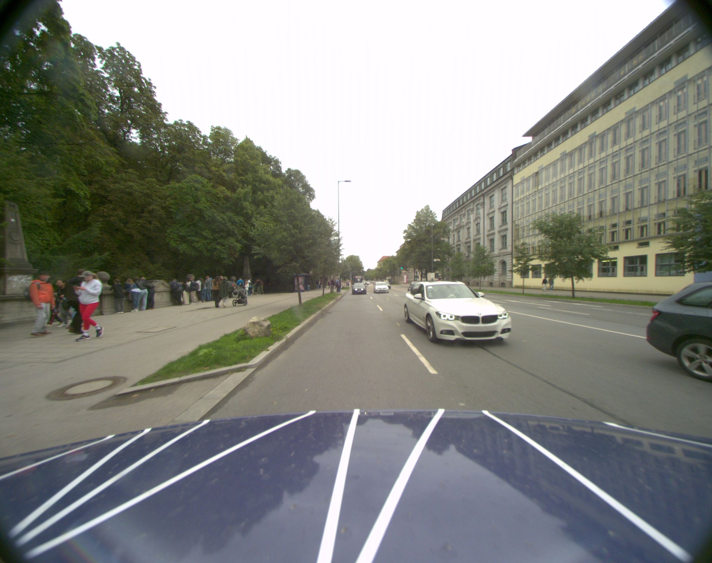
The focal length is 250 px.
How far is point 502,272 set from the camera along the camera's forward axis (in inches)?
1768

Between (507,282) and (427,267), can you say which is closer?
(507,282)

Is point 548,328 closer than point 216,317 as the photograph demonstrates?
Yes

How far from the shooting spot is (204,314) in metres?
12.0

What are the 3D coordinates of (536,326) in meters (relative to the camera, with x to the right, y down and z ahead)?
(5.84, 1.37, 8.16)

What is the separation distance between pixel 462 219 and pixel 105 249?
6320 cm

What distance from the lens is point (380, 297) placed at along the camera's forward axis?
900 inches

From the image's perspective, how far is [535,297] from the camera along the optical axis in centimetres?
2185

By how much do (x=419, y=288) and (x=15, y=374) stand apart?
30.1 ft

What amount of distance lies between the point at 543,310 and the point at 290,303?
47.7ft

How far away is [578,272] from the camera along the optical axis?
768 inches

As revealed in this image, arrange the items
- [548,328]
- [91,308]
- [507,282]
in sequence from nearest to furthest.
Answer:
[91,308]
[548,328]
[507,282]

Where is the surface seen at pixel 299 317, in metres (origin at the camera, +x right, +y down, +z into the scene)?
(-2.39, 1.38, 10.31)

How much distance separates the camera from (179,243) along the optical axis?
2065 cm

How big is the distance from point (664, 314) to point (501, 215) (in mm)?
47073

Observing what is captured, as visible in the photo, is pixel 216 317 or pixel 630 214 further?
pixel 630 214

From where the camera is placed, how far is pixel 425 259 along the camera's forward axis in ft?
189

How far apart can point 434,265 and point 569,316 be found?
1925 inches

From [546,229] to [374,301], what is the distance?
14905 millimetres

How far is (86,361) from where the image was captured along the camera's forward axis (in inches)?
200

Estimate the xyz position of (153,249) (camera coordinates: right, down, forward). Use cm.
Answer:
(-1806, -306, 2220)

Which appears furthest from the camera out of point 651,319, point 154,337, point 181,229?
point 181,229

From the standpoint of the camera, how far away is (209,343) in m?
6.69
